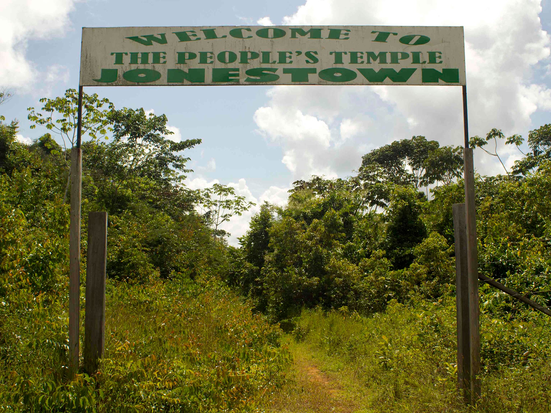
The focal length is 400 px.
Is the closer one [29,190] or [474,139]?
[29,190]

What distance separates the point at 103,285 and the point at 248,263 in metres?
10.6

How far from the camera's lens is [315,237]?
11875 millimetres

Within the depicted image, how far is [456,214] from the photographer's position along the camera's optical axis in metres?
3.94

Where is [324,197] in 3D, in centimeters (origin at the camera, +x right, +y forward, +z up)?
(203, 1639, 37)

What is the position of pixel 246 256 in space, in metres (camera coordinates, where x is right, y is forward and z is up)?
(-1.11, 15.19, -1.93)

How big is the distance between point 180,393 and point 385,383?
2549 millimetres

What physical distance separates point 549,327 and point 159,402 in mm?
4343

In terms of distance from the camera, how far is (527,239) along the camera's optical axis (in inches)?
311

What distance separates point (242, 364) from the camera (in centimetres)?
496

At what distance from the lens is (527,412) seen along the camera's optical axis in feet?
10.6

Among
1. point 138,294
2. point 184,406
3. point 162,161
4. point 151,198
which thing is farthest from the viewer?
point 162,161

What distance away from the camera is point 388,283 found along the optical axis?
10398 millimetres

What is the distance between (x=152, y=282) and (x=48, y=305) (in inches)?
152

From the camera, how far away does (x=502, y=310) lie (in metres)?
6.29

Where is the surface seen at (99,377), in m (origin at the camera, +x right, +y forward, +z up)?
(-1.60, 3.61, -1.55)

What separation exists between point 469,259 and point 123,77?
387 cm

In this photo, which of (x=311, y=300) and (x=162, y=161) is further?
(x=162, y=161)

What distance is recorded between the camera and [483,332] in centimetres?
448

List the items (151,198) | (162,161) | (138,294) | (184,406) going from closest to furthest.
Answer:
(184,406) → (138,294) → (151,198) → (162,161)

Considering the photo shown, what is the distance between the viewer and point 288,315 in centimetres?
1067

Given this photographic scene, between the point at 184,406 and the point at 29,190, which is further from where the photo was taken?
the point at 29,190

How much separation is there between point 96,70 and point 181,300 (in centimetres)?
516
